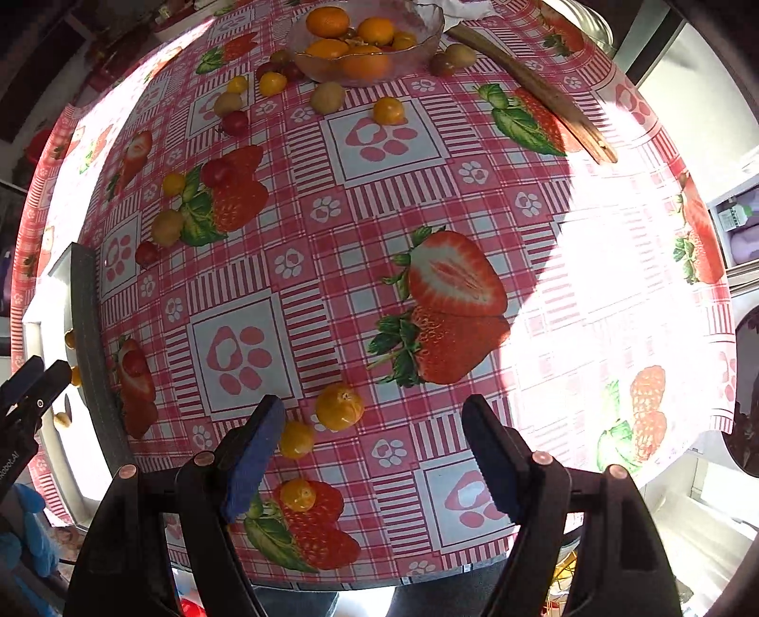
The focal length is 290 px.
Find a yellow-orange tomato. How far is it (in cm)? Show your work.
Location: (338, 403)
Endpoints: (322, 391), (354, 423)
Size in the image = √((354 - 322)² + (423 - 391)²) = 45 px
Physical size ≈ 2.4 cm
Depth = focal length · physical size / size in the image = 290 · 2.4 / 45 = 15.5 cm
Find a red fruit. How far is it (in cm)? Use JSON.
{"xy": [451, 279], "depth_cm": 15.8}
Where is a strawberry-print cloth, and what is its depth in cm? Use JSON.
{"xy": [578, 238], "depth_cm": 15.2}
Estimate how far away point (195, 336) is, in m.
0.173
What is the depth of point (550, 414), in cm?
14.7
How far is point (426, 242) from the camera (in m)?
0.161
